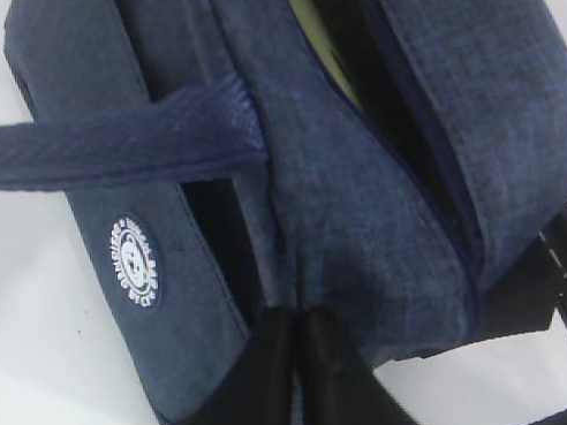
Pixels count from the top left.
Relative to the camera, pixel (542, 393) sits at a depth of 29.0 centimetres.
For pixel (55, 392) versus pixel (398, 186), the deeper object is pixel (55, 392).
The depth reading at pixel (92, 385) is 22.1 centimetres.
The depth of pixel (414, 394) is 26.4 centimetres.
